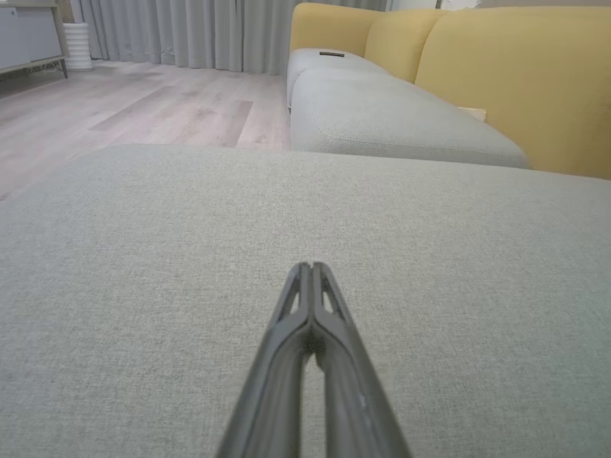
the point at (21, 143) depth: 137 cm
the point at (301, 125) depth: 94 cm
the point at (39, 309) depth: 21 cm
the point at (384, 252) depth: 28 cm
the point at (141, 396) depth: 17 cm
the point at (428, 102) depth: 103 cm
point-to-point distance the point at (39, 309)–the point at (384, 252): 26 cm
distance from camera to the point at (142, 123): 174 cm
